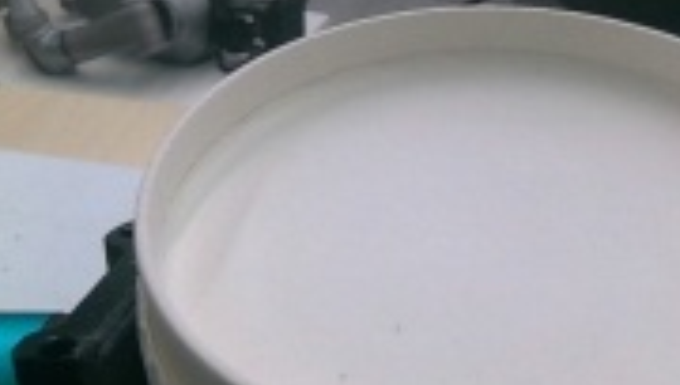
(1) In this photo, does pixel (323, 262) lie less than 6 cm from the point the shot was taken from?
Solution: no
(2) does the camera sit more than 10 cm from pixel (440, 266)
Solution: no
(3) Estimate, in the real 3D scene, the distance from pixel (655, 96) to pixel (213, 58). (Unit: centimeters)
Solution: 199.7 cm
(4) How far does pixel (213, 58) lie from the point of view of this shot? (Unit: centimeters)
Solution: 203.6 cm
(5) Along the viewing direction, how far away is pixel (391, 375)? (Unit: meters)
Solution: 0.065 m
